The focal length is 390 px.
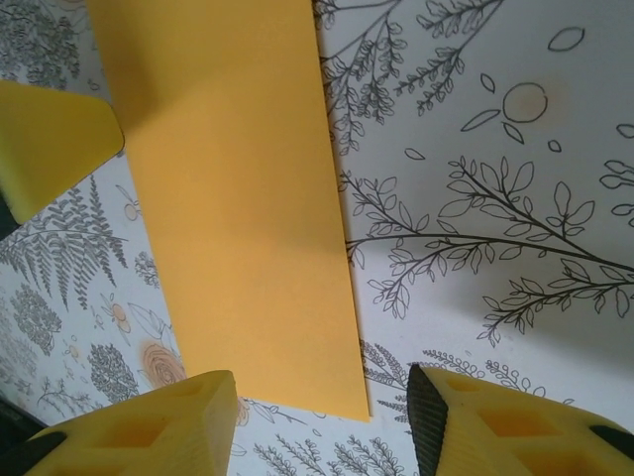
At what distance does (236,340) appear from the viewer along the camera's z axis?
165 millimetres

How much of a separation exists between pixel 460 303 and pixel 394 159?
0.045 meters

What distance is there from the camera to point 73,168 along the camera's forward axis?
4.03 inches

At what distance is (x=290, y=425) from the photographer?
16.5cm

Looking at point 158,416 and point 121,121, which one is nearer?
point 158,416

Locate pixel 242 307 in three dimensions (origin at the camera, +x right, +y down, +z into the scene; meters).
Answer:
(-0.032, 0.028, 0.157)

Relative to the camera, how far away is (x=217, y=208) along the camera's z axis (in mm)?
146

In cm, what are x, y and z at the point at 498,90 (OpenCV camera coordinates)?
(4.1, -3.4, 8.9)

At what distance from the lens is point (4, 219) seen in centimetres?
9.1

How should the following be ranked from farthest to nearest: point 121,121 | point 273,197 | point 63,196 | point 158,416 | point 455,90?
point 63,196 > point 121,121 > point 273,197 > point 455,90 > point 158,416

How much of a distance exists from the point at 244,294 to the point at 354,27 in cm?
10.2

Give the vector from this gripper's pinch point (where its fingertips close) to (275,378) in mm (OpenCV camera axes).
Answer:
(-19, 23, 67)

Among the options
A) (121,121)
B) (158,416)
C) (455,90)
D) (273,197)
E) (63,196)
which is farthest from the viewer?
(63,196)

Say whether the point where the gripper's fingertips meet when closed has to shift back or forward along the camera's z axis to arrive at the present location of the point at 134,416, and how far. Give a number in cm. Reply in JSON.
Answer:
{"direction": "back", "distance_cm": 2.4}

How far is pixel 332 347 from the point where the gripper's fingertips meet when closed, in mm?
46

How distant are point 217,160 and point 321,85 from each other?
0.162 feet

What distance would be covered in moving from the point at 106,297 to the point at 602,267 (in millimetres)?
222

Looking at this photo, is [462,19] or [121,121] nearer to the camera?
[462,19]

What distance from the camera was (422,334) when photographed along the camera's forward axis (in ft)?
0.391

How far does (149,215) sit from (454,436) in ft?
0.488

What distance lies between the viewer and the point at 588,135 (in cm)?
8.3

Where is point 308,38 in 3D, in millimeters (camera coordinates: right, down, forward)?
(-3, -56, 107)

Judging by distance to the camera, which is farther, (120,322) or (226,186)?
(120,322)

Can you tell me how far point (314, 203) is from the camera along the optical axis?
12.4cm

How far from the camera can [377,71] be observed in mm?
101

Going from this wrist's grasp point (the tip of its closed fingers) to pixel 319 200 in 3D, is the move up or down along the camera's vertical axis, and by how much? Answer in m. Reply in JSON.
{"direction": "up", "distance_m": 0.047}

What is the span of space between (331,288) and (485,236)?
2.08 inches
